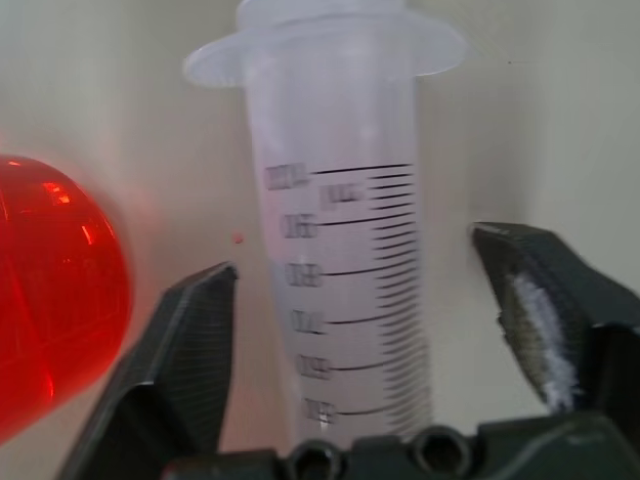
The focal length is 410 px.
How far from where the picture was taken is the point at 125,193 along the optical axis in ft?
0.382

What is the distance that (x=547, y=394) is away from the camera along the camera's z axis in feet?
0.232

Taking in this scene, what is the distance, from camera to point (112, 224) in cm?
11.9

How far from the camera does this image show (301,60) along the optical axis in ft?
0.264

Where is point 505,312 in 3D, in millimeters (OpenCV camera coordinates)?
(38, 15, 83)

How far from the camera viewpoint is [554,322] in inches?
2.66

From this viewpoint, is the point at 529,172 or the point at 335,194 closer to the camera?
the point at 335,194

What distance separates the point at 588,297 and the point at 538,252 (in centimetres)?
1.2

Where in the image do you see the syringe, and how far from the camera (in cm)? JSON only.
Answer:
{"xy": [338, 198], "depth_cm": 7.5}

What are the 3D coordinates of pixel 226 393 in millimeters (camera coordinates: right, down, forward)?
(-19, 32, 83)

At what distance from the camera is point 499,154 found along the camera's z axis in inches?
3.92

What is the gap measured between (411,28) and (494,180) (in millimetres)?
42

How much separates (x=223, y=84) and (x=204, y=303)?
0.179ft

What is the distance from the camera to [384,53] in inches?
3.18

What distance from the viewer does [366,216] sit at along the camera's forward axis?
76mm

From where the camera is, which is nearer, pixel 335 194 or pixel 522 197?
pixel 335 194

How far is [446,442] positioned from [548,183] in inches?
2.72
